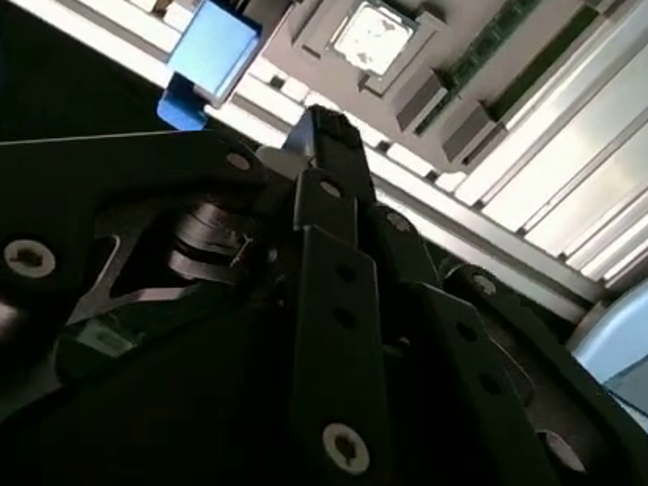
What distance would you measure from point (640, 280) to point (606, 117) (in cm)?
13.8

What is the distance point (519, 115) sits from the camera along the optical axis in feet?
1.264

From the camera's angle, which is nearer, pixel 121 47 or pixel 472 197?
pixel 121 47

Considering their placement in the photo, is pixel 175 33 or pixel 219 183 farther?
pixel 175 33

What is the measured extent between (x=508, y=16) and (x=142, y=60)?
206 millimetres

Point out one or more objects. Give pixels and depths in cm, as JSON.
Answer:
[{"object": "disk", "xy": [214, 52], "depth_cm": 19.1}]

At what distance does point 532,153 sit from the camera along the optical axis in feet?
1.319

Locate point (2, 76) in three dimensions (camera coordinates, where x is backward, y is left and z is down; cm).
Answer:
(-118.4, 65.4, -33.8)

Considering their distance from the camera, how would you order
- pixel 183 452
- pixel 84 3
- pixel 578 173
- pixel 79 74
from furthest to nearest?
pixel 79 74 → pixel 578 173 → pixel 84 3 → pixel 183 452

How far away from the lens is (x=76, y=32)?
33.8 cm

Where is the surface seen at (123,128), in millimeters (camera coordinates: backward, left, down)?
(-1271, 425, -243)

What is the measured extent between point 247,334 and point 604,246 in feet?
1.360

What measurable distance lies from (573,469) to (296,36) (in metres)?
0.279

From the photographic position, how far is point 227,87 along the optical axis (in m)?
0.198

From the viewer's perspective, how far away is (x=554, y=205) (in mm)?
427

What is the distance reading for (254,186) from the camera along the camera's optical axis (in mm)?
115

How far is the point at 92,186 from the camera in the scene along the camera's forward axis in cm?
8.9

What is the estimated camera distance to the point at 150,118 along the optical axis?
1.263 meters
